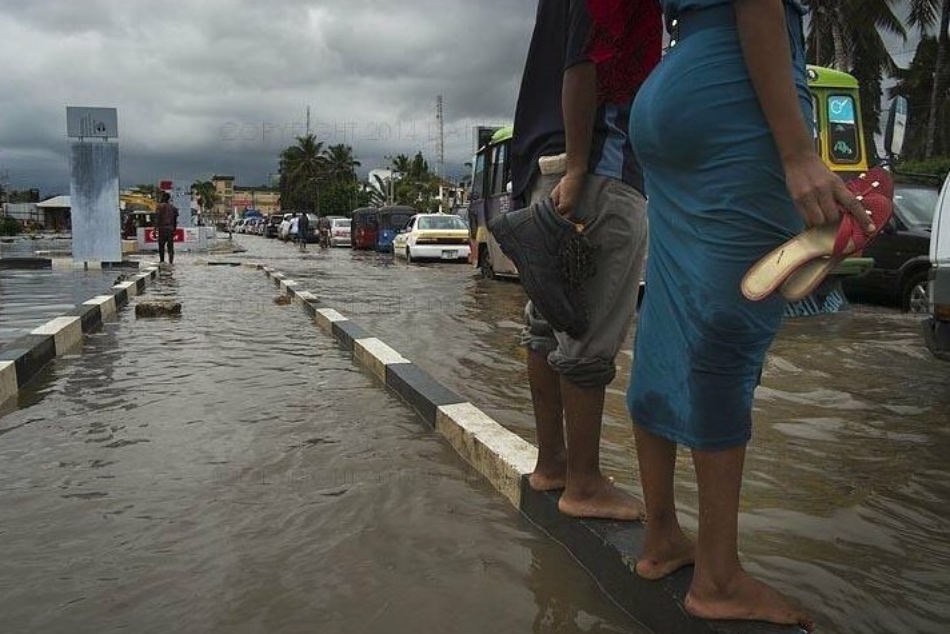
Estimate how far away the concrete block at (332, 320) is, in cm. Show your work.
Edges: (314, 310), (349, 321)
Real size ≈ 36.7 cm
Apparent size = √((349 - 314)² + (321 - 310)²) = 37 px
Focal length ≈ 780 px
Depth = focal length × real size / apparent size = 780 × 36.7 / 37 = 773.7 cm
